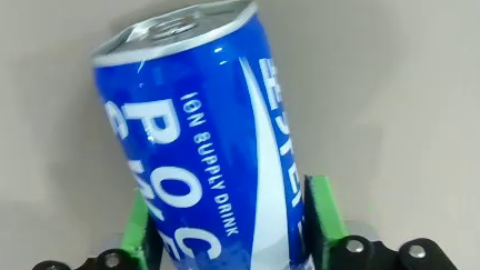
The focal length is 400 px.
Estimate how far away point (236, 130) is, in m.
0.100
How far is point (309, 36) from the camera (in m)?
0.147
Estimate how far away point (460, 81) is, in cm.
16.1
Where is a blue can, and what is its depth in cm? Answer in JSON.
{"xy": [188, 81], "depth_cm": 9.4}
